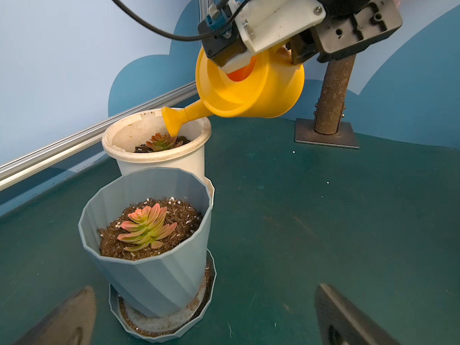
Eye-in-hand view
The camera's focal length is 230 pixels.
How far to go forward till I'm level with the white pot @ (x=163, y=164), in inches? Tell me briefly.
Answer:
8.0 inches or so.
to get to the yellow watering can @ (x=251, y=91), which way does the gripper go and how far on each axis
Answer in inches. Reply in plain English.
Answer:
Estimate: 1.9 inches to the right, 1.6 inches up and 7.0 inches forward.
How far does the blue pot @ (x=156, y=277) sit to either side of the jaws, in inches? Tell me briefly.
Answer:
Probably 1.7 inches to the left.
Which is closer to the gripper's fingertips, the smaller succulent @ (x=161, y=142) or the pink-green succulent @ (x=146, y=228)? Answer in a sentence.
Answer:
The pink-green succulent is closer.
